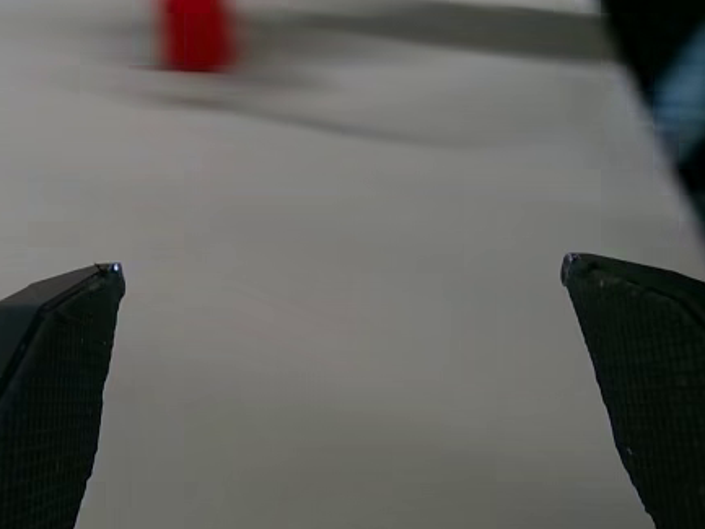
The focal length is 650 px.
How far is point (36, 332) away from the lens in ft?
0.223

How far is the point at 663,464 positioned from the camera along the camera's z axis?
8.1 cm

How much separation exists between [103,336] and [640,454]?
74 mm

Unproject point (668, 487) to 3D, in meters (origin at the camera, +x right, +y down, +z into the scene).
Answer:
(0.037, 0.026, 0.080)

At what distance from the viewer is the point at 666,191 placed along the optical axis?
258mm

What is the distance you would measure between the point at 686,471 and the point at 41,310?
76 millimetres

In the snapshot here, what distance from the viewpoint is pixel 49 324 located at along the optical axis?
0.231 feet

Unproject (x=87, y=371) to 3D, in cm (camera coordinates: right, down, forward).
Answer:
(-3.5, 1.4, 8.3)

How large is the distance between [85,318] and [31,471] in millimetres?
24

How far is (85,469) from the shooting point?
0.081 metres

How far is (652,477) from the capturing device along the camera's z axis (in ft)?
0.273

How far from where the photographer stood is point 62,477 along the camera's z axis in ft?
0.238

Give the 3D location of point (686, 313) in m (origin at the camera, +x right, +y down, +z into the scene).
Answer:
(0.038, 0.005, 0.076)

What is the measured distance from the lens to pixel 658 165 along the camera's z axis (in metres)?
0.274

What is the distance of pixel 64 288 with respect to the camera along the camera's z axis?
79 millimetres
